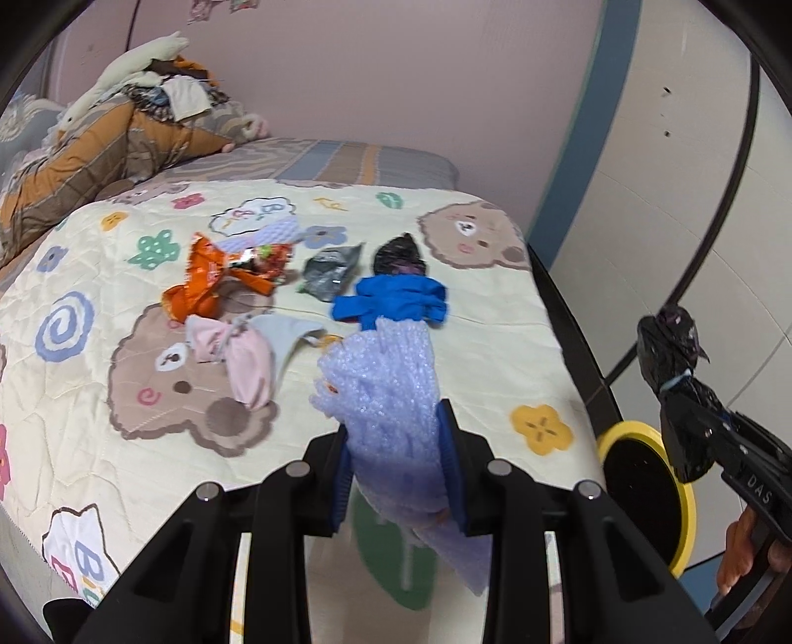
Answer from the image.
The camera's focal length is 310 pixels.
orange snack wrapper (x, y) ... [208, 277]
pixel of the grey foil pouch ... [328, 270]
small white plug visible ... no
